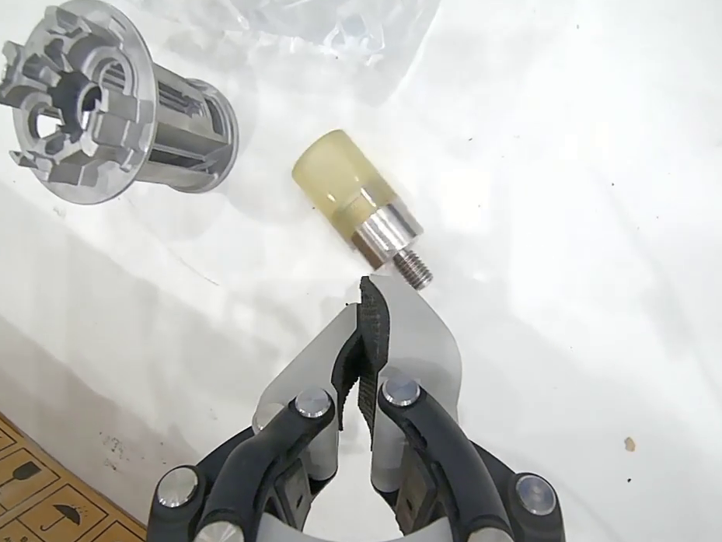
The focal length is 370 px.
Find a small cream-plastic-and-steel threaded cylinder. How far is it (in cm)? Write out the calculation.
Position in the image: (333, 173)
Opposite edges: (310, 146), (427, 283)
Apparent size = √((427 − 310)² + (283 − 146)²) = 180 px
Real size ≈ 6.2 cm
Depth = focal length × real size ÷ apparent size = 370 × 6.2 ÷ 180 = 12.7 cm
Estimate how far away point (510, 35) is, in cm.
11.6
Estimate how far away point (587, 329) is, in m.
0.126
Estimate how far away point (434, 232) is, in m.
0.134
